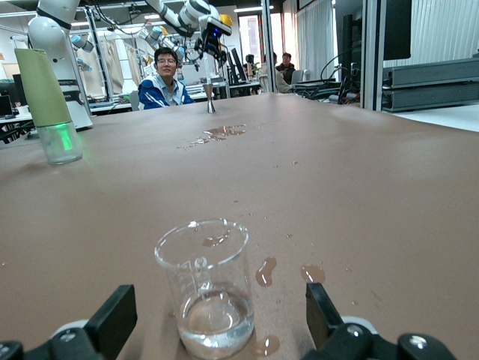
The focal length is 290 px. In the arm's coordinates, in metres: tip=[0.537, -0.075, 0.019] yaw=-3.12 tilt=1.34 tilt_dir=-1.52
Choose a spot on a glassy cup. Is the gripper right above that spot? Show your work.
Glassy cup: pixel (200, 255)
Where the gripper would land: (226, 317)
Gap right in the image ≈ -0.026 m
Gap up in the image ≈ 0.079 m
Image right, in the arm's axes = (cos(yaw), sin(yaw)) = (cos(-3.12), sin(-3.12)) = (-1.000, -0.022)
Image up, in the arm's axes = (-sin(yaw), cos(yaw)) = (0.022, -1.000)
Move = gap right × image right + gap up × image up = -0.026 × (-1.000, -0.022) + 0.079 × (0.022, -1.000) = (0.028, -0.078) m
Goal = tip + move = (0.537, -0.075) + (0.028, -0.078) = (0.565, -0.153) m
Length of the move = √(0.028² + (-0.078)²) = 0.083 m
Lined up (within 0.02 m)? 0.083 ≥ 0.02, so no
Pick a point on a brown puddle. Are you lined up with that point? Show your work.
Brown puddle: pixel (263, 274)
Where the gripper would land: (226, 317)
Gap right in the image ≈ 0.025 m
Gap up in the image ≈ 0.047 m
Image right, in the arm's axes = (cos(yaw), sin(yaw)) = (cos(-3.12), sin(-3.12)) = (-1.000, -0.022)
Image up, in the arm's axes = (-sin(yaw), cos(yaw)) = (0.022, -1.000)
Move = gap right × image right + gap up × image up = 0.025 × (-1.000, -0.022) + 0.047 × (0.022, -1.000) = (-0.024, -0.048) m
Goal = tip + move = (0.537, -0.075) + (-0.024, -0.048) = (0.513, -0.123) m
Length of the move = √((-0.024)² + (-0.048)²) = 0.054 m
Lined up (within 0.02 m)? 0.054 ≥ 0.02, so no
